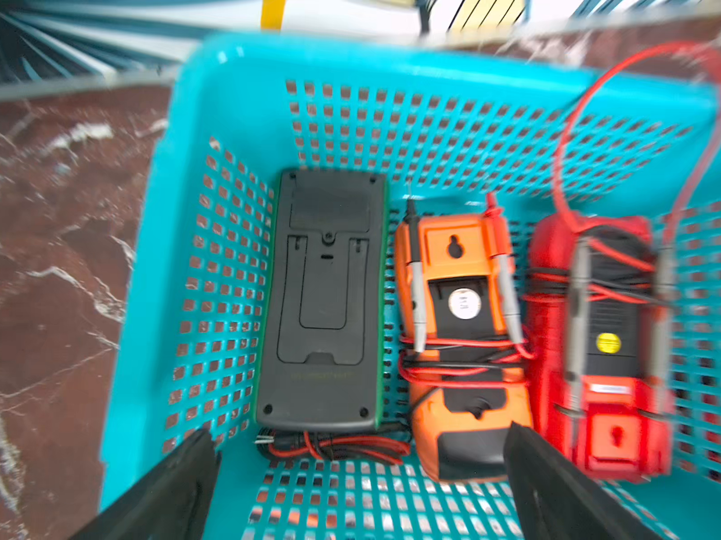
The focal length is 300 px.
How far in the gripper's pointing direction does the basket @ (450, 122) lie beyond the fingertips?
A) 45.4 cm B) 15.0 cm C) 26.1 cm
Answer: B) 15.0 cm
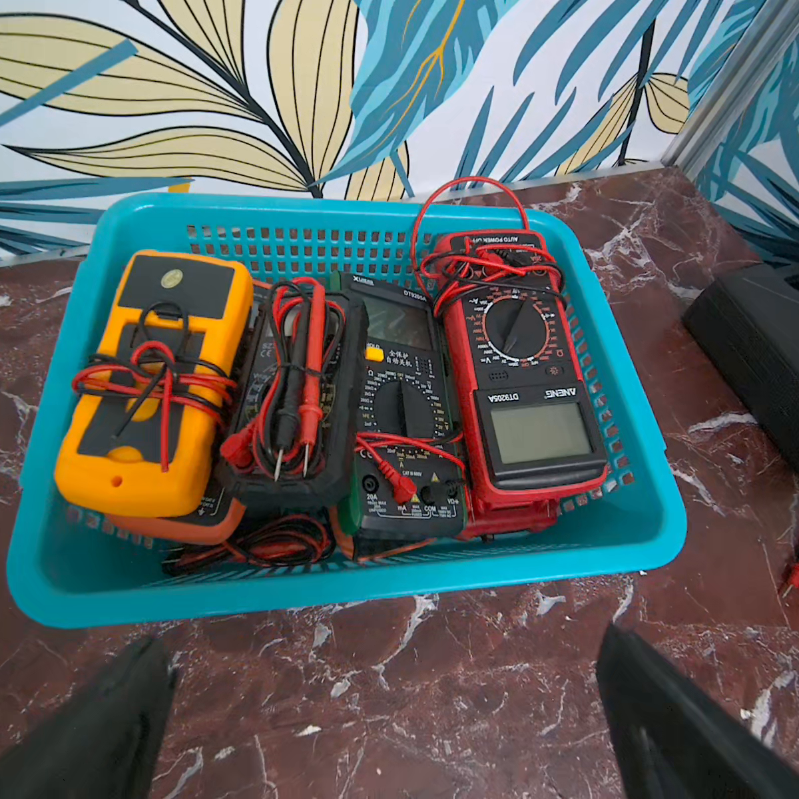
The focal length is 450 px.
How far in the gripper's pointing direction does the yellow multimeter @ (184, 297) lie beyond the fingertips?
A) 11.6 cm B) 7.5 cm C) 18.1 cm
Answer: C) 18.1 cm
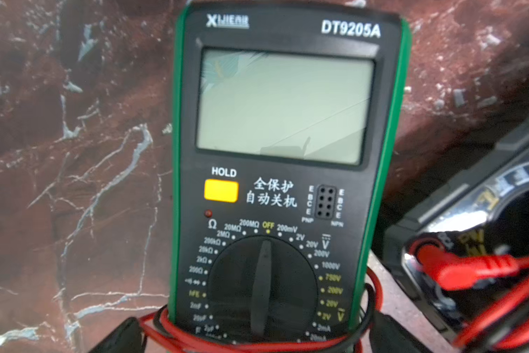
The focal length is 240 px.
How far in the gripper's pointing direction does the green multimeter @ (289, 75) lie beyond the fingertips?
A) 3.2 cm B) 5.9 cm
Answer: A) 3.2 cm
